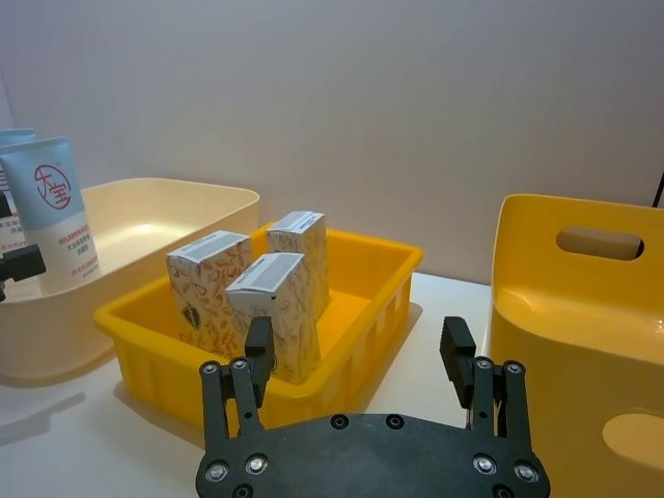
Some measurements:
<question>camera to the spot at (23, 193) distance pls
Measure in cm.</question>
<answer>Along the camera's viewing axis, the spot at (23, 193) is 32.0 centimeters out.</answer>
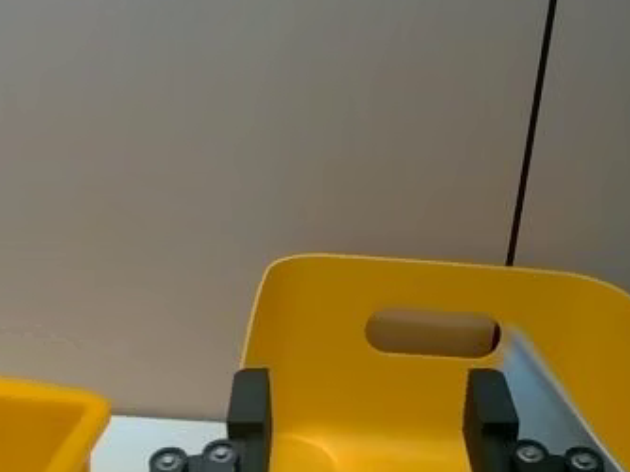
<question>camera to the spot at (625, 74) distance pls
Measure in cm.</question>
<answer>Along the camera's viewing axis, the spot at (625, 74) is 40.2 centimeters out.</answer>
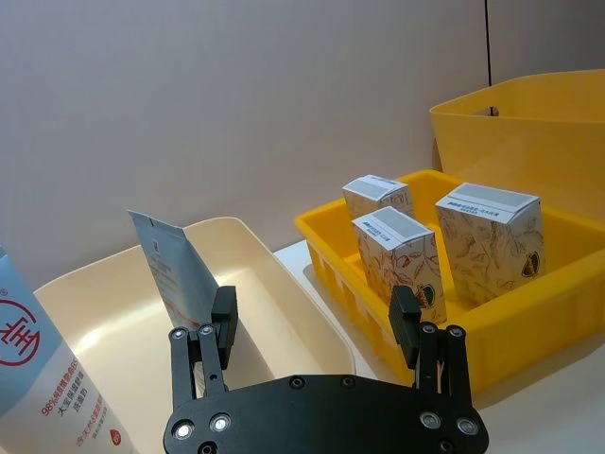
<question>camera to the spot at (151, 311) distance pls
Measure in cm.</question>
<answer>Along the camera's viewing axis, the spot at (151, 311) is 43.9 centimeters out.</answer>
